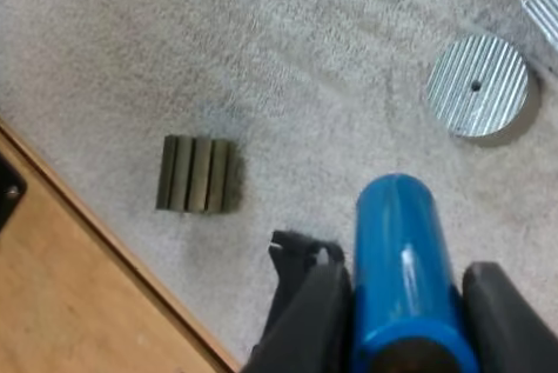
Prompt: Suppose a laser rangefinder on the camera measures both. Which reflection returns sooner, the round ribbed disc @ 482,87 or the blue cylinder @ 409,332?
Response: the blue cylinder

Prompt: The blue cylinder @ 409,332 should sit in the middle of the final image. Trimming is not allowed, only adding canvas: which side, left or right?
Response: right

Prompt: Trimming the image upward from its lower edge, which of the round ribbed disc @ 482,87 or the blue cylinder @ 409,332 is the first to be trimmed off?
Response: the blue cylinder

